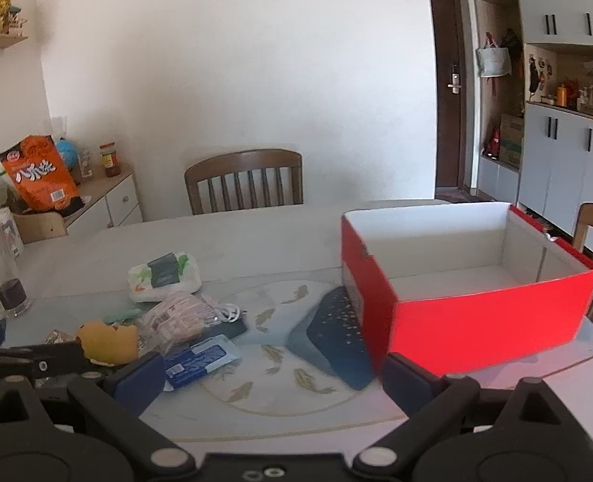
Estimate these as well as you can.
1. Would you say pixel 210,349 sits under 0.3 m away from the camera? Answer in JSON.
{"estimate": false}
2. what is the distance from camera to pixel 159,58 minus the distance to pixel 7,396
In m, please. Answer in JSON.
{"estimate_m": 1.10}
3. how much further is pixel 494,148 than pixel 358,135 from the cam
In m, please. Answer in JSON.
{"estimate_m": 1.23}
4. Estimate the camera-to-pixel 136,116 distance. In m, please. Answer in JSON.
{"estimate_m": 1.24}
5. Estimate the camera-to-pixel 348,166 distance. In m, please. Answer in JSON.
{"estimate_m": 1.42}
